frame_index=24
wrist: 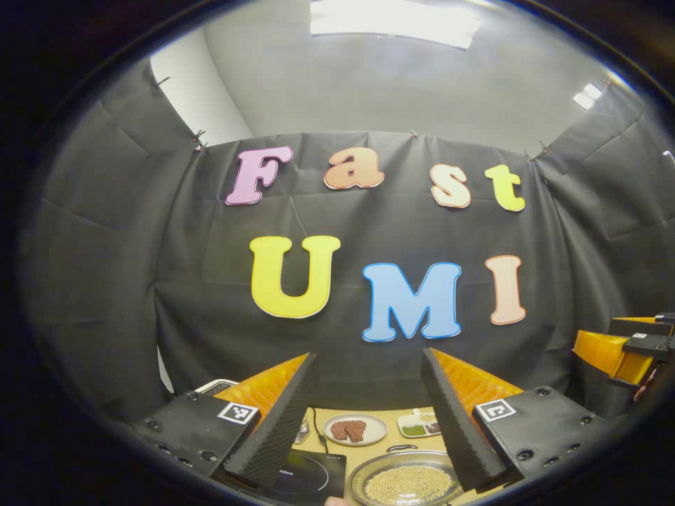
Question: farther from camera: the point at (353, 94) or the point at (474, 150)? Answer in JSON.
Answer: {"result": "point at (353, 94)"}

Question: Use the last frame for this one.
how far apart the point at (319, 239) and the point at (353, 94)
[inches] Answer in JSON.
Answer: {"result_in": 86.4}

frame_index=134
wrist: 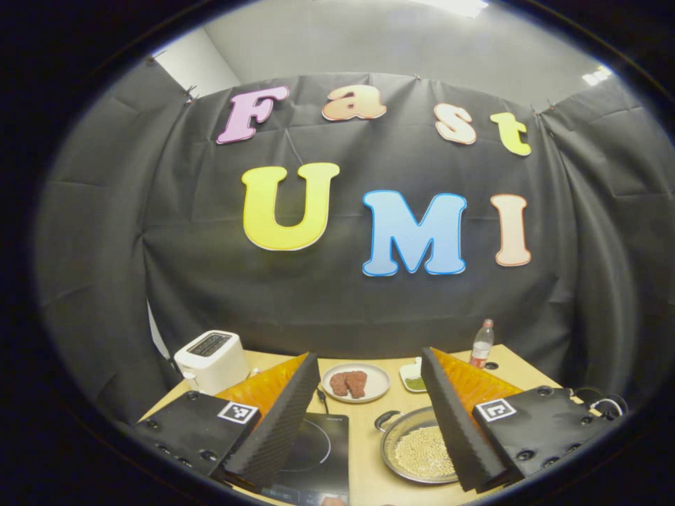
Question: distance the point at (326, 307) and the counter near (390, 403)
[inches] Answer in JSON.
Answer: {"result_in": 16.7}

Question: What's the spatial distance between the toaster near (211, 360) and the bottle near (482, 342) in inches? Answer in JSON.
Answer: {"result_in": 31.6}

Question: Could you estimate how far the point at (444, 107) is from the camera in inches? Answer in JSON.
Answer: {"result_in": 28.1}

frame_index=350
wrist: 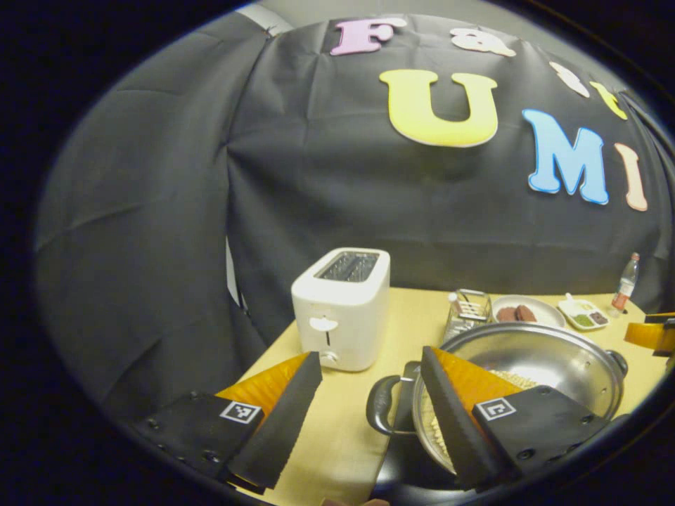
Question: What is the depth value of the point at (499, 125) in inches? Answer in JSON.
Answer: {"result_in": 15.8}

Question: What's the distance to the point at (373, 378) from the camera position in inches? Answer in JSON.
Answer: {"result_in": 14.8}

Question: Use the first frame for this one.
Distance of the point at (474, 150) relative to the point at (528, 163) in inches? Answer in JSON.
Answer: {"result_in": 16.6}

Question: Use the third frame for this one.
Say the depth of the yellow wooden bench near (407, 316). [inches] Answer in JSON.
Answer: {"result_in": 21.9}

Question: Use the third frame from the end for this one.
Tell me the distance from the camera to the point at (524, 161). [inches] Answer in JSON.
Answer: {"result_in": 35.8}

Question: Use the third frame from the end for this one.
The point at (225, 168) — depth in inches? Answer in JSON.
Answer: {"result_in": 39.4}

